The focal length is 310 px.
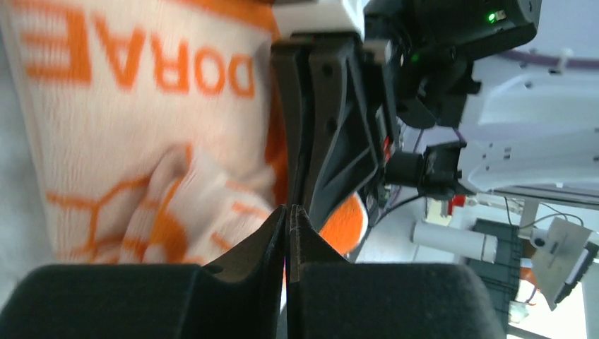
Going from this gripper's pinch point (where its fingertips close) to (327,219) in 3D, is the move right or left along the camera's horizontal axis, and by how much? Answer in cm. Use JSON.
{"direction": "right", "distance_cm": 2.5}

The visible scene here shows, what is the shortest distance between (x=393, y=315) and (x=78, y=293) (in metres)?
0.033

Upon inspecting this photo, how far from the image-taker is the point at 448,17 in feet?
0.653

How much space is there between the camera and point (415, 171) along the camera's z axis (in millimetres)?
498

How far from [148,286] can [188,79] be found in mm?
159

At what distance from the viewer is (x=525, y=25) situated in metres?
0.192

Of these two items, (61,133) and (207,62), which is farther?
(207,62)

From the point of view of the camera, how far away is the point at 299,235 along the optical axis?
0.337ft

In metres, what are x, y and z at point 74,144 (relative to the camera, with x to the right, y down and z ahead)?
(-0.096, -0.012, 0.128)

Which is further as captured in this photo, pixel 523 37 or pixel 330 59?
pixel 523 37

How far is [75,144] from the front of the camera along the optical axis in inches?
5.04

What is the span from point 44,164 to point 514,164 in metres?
0.456

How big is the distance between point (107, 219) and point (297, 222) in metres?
0.095

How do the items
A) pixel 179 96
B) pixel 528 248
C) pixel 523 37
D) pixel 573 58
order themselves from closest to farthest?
pixel 179 96, pixel 523 37, pixel 573 58, pixel 528 248

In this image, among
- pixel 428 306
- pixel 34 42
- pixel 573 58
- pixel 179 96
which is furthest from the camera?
pixel 573 58

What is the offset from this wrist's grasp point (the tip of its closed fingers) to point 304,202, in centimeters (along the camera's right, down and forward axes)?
(0.8, 0.1, 5.6)

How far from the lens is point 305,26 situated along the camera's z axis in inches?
7.39

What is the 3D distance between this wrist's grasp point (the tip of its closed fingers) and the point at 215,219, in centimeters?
3.8

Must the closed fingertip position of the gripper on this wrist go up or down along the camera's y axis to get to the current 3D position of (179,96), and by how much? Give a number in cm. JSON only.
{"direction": "up", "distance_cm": 6.0}

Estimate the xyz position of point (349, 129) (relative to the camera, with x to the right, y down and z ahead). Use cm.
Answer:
(3.1, -2.9, 20.4)

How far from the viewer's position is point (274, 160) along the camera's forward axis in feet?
0.797

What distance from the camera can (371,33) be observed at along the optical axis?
21.4cm

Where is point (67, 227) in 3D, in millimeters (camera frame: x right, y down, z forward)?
(-104, 24, 134)

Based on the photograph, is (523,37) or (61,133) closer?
(61,133)

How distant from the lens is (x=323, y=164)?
19.5 centimetres

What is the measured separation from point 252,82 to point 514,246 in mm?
2858

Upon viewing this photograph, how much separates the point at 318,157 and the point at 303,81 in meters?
0.048
